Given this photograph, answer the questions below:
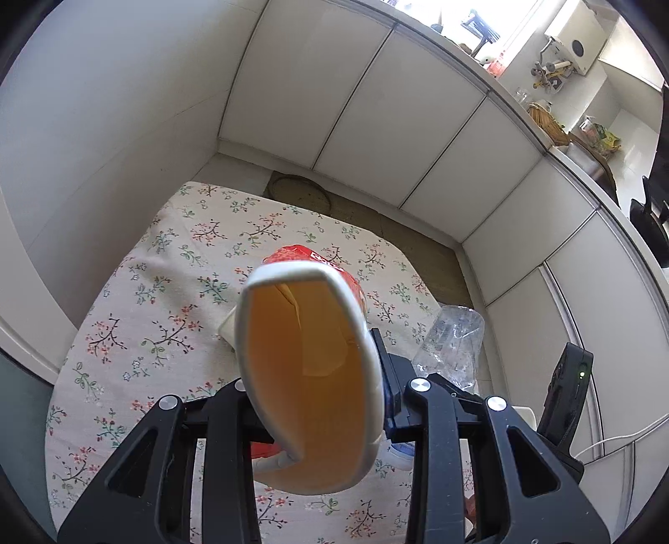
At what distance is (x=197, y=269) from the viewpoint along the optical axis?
286 millimetres

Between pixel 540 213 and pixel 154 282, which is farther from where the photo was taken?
pixel 540 213

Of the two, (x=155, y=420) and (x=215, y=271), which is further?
(x=215, y=271)

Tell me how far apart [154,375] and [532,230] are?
1.160 metres

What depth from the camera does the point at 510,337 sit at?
0.774m

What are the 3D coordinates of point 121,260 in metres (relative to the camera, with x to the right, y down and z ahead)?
(-0.483, -0.030, 0.436)

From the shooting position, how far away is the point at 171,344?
23.5cm

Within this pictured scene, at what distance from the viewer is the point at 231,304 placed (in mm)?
289

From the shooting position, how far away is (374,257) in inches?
18.50

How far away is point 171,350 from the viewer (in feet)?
0.756

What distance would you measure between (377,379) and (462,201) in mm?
1138

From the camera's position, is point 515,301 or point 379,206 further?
point 379,206

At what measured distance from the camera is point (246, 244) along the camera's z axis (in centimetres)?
35.5

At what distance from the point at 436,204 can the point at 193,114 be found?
968 millimetres

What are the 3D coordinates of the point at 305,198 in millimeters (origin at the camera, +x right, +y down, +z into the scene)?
(-111, -282, 941)

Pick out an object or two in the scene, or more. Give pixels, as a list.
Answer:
- red noodle bowl (310, 368)

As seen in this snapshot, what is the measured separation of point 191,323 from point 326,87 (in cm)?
79.6

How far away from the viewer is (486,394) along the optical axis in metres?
0.762
